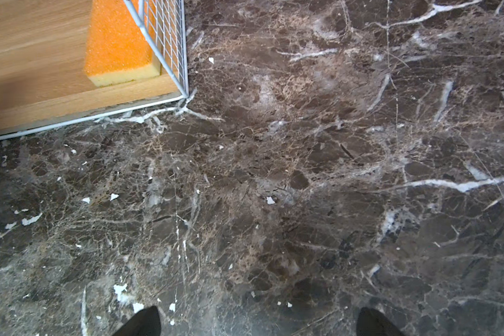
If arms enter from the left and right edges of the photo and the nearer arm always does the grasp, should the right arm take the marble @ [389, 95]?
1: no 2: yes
2
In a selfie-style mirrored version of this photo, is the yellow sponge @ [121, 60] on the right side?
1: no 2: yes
2
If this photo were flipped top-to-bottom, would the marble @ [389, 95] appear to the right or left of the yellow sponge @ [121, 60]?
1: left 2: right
2
